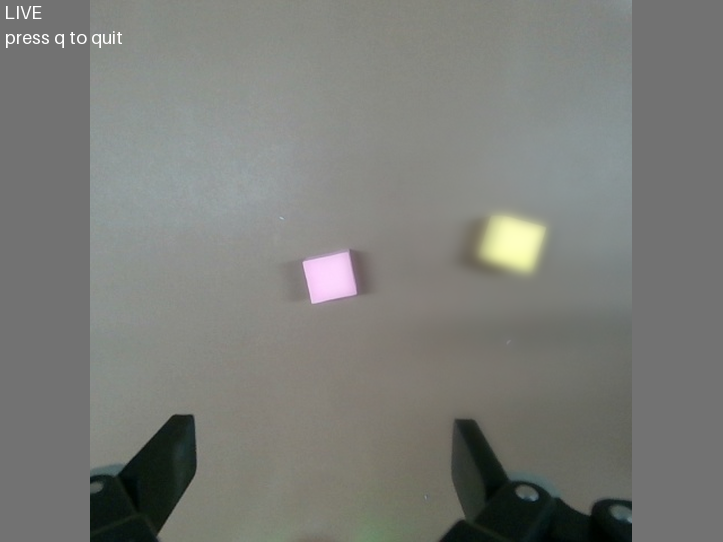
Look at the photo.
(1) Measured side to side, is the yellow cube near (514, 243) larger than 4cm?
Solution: Yes
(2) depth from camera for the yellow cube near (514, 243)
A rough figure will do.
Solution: About 58cm from the camera.
